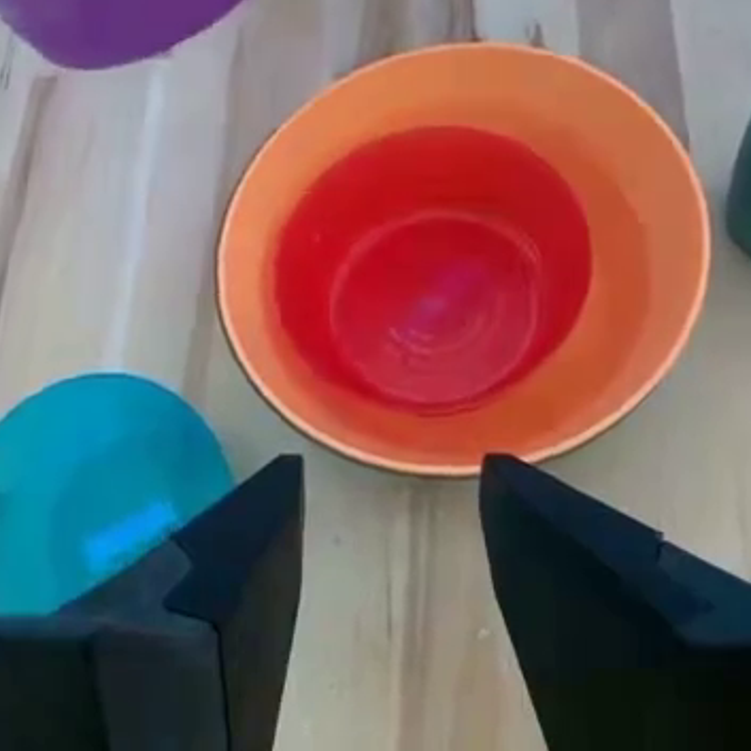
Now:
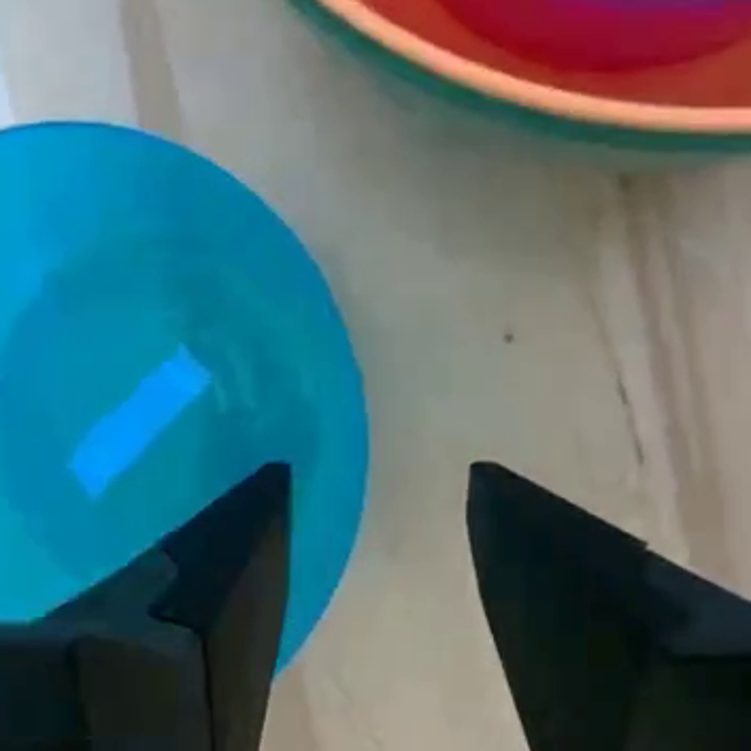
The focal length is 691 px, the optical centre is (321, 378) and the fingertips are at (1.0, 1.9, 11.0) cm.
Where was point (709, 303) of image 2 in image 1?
[446, 547]
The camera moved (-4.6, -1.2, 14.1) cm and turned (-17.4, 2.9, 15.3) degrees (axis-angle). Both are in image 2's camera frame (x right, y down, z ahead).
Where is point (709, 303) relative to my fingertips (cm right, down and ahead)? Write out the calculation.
Match in image 1: (446, 547)
Lens distortion: small
Corrected for the turn = (446, 547) rotated by (17.4, -2.9, -15.3) degrees = (420, 303)
Parallax in x = 420 - 709 = -289 px
Pixels from centre = 420 - 321 = 99 px
Depth = (focal length * move right - pixels from centre * move ahead) / parallax = (691 * (-4.6) - 99 * 14.1) / (-289) = (-3178.6 - 1395.9) / (-289) = -4574.5 / (-289) = 15.8 cm
Right of the camera = (x - centre x) * depth / focal length = (709 - 321) * 15.8 / 691 = 8.9 cm
Down from the camera = (y - centre y) * depth / focal length = (303 - 378) * 15.8 / 691 = -1.7 cm
Offset = (right, down, depth) - fingertips = (8.9, -1.7, 15.8) - (1.0, 1.9, 11.0) = (7.9, -3.6, 4.8) cm
Would the fingertips close on that exact spot? no
